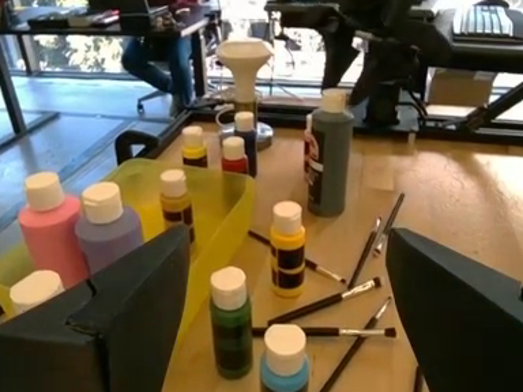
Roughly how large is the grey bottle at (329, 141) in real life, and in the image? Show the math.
True size ≈ 16.6 cm
Endpoints: (322, 216), (335, 88)
Apparent size = sqrt((335 - 322)^2 + (216 - 88)^2) = 129 px
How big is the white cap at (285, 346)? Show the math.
True size ≈ 3.2 cm
Endpoints: (285, 324), (285, 376)
Apparent size = 376 - 324 = 52 px
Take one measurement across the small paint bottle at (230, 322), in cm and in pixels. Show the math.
True size ≈ 3.1 cm
Endpoints: (212, 323), (251, 322)
Apparent size = sqrt((251 - 212)^2 + (323 - 322)^2) = 39 px
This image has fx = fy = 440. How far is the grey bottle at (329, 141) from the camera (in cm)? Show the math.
Depth = focal length * true size / apparent size = 440 * 16.6 / 129 = 56.6 cm
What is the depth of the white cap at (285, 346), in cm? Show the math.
Depth = focal length * true size / apparent size = 440 * 3.2 / 52 = 27.1 cm
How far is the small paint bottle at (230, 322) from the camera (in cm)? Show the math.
Depth = focal length * true size / apparent size = 440 * 3.1 / 39 = 35.0 cm
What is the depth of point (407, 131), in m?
0.759
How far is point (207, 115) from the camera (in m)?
0.875
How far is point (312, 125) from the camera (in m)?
0.536
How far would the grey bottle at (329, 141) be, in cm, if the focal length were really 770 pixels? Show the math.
Depth = focal length * true size / apparent size = 770 * 16.6 / 129 = 99.1 cm
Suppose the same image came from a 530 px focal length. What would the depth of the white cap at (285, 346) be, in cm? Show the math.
Depth = focal length * true size / apparent size = 530 * 3.2 / 52 = 32.6 cm
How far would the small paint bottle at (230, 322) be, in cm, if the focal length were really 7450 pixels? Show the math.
Depth = focal length * true size / apparent size = 7450 * 3.1 / 39 = 592.2 cm
